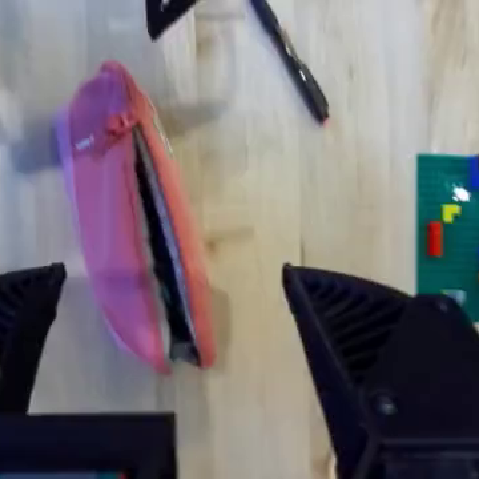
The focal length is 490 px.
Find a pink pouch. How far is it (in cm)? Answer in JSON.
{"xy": [141, 245], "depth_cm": 31.8}
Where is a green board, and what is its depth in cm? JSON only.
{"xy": [449, 273], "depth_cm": 46.0}
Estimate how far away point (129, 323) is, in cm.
33.7
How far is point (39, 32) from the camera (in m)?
0.386
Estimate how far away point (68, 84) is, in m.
0.390
